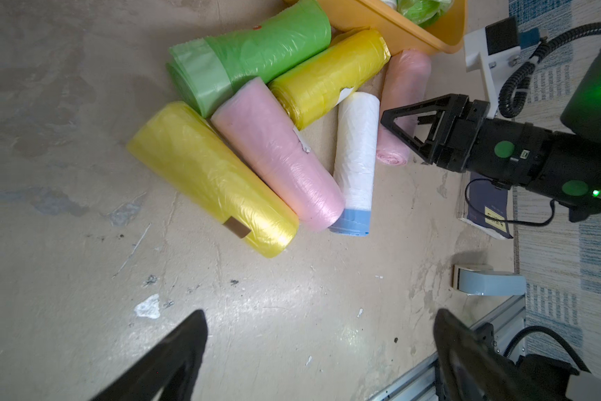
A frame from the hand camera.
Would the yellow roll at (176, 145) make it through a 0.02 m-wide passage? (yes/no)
No
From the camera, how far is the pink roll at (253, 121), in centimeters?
Estimated at 17.6 cm.
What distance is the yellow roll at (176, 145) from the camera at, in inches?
Somewhere near 6.0 in.
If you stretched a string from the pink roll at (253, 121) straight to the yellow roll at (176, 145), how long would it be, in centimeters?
~5.3 cm
